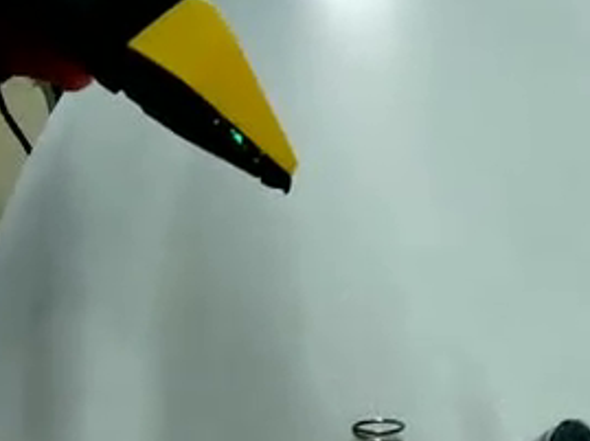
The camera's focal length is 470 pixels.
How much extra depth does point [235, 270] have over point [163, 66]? ~8.3 centimeters
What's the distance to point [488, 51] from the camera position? ~24.9 centimeters
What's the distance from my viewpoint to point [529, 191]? ~17.6 centimeters
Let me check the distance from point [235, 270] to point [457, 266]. ~8.1 centimeters
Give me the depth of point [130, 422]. ~14.0 centimeters
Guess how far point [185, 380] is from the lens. ~14.7 centimeters
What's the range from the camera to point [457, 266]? ~15.8 centimeters
